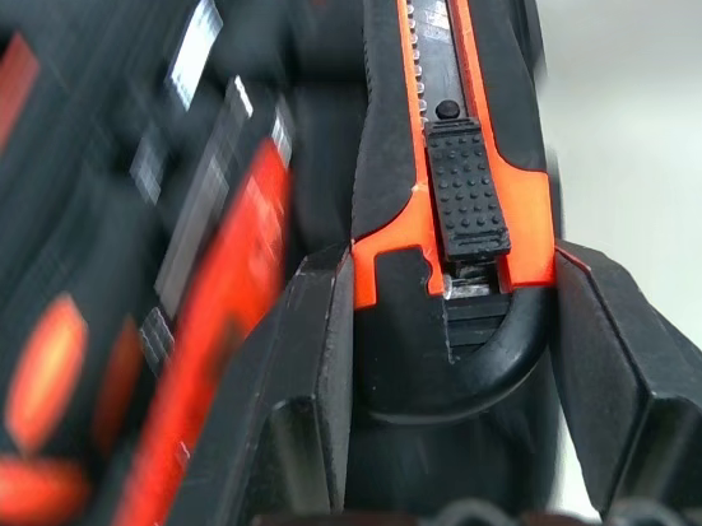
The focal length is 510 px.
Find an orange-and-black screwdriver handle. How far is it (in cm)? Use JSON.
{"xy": [454, 234], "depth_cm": 8.6}
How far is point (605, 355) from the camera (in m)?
0.067
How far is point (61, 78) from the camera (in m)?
0.158
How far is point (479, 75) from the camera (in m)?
0.101
